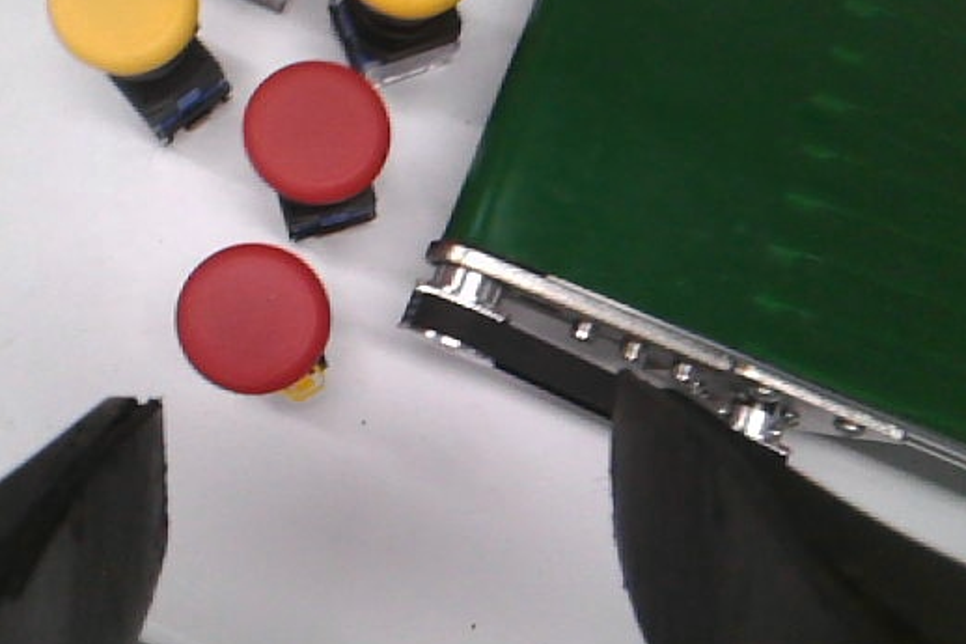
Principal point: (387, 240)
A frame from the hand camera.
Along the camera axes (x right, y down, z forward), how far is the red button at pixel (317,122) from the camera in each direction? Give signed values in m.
-0.018, -0.030, 0.234
